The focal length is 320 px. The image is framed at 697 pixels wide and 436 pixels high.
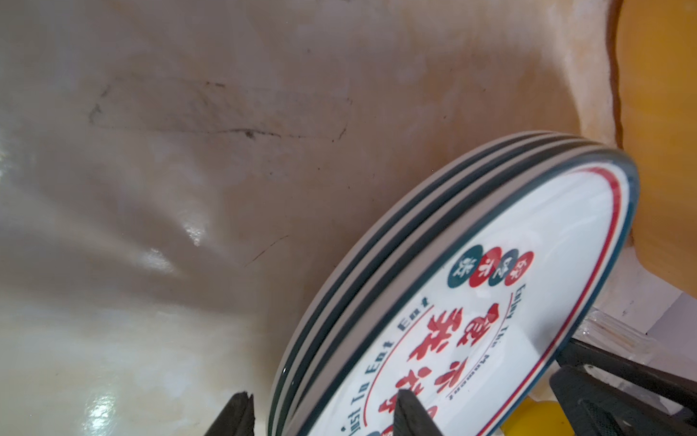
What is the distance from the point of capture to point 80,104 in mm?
66

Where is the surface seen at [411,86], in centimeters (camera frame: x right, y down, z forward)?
(2.1, -4.1, 11.2)

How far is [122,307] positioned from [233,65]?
73 mm

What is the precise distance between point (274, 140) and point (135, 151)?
0.120ft

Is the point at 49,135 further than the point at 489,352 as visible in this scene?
No

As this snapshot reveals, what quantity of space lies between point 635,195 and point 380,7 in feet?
0.436

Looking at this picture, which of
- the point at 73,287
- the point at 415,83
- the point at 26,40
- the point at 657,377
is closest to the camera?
the point at 26,40

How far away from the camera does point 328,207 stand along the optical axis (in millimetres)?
116

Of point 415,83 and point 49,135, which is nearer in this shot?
point 49,135

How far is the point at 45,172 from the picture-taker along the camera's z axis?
68 millimetres

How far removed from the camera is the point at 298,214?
0.110m

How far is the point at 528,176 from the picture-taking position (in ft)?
0.308

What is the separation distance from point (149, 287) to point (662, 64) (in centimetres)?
20.5

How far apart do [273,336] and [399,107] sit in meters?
0.096

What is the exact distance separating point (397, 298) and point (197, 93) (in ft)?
0.227

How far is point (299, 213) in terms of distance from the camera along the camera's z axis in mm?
111

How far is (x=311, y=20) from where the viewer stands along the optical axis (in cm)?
8.6

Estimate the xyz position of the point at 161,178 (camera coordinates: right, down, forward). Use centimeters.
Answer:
(-5.0, -1.0, 8.2)

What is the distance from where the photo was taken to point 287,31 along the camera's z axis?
84 millimetres

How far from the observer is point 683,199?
0.195 metres

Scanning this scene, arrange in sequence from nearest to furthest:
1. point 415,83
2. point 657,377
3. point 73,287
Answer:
point 73,287 < point 415,83 < point 657,377

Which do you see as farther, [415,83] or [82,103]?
[415,83]

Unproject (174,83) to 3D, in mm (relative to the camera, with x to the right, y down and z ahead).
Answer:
(-42, -30, 75)
